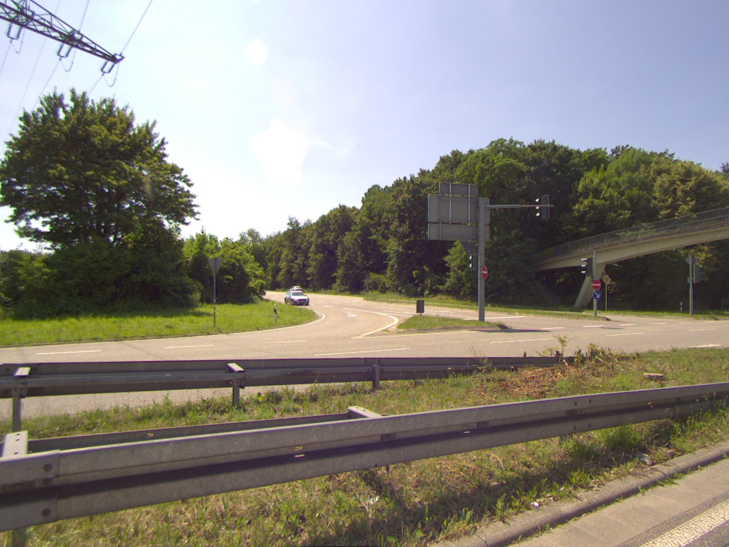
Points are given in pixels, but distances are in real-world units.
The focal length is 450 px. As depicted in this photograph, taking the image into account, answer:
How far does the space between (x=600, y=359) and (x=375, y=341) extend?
6.27 m

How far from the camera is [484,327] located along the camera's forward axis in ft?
61.4

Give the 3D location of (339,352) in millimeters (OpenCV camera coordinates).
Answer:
(-599, 1800, 10636)

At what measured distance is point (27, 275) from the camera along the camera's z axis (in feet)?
57.8

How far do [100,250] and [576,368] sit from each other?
20.3 metres

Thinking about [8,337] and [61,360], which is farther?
[8,337]

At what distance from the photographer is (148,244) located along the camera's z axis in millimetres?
26902

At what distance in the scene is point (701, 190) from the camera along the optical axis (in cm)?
4939

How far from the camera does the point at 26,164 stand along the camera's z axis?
75.4 feet

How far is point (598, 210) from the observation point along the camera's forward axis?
4940 cm

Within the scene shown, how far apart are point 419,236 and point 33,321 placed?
52525mm

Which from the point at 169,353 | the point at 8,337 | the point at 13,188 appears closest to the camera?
the point at 169,353

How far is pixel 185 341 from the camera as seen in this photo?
42.3ft

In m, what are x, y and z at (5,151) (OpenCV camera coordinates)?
(-18.95, -6.19, 22.71)

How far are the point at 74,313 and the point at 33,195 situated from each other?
9757 mm

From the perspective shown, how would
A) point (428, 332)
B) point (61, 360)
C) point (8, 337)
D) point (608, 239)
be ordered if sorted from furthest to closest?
point (608, 239) → point (428, 332) → point (8, 337) → point (61, 360)

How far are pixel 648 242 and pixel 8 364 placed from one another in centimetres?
4323

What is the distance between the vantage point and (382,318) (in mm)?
25153

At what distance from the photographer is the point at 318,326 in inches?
769

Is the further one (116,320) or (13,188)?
(13,188)

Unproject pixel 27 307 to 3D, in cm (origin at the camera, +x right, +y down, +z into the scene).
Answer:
(-1385, 132, 1764)

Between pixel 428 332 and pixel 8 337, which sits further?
pixel 428 332

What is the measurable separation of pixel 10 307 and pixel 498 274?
142ft
